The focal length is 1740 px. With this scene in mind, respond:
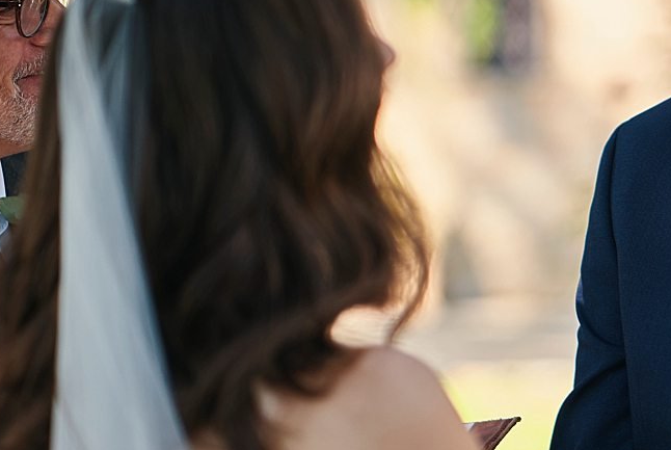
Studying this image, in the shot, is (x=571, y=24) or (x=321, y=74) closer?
(x=321, y=74)

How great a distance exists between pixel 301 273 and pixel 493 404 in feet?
42.9

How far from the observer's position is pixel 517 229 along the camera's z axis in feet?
66.9

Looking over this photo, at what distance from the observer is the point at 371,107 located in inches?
80.3

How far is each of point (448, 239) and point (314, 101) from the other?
1888 cm

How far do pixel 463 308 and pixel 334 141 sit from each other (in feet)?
61.1

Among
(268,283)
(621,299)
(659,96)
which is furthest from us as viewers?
(659,96)

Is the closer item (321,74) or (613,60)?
(321,74)

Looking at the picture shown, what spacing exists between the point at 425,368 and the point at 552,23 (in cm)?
1827

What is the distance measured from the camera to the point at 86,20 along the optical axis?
2.05 m

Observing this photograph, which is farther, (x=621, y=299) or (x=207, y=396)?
(x=621, y=299)

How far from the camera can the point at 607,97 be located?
19.6 metres

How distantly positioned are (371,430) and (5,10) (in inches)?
70.3

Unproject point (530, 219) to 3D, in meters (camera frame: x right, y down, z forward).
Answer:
(2.28, -0.06, 20.29)

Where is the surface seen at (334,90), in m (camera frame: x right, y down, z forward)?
(0.00, -0.15, 2.00)

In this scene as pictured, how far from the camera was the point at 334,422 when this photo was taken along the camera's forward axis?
1954mm

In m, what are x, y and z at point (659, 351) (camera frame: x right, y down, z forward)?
(0.53, 0.21, 2.84)

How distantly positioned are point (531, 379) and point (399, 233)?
48.5ft

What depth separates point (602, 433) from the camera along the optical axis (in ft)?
9.70

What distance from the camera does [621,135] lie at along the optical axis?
10.2 feet

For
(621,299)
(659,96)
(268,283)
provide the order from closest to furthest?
(268,283), (621,299), (659,96)

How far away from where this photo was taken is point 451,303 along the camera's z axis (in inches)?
813

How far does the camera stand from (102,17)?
204 centimetres
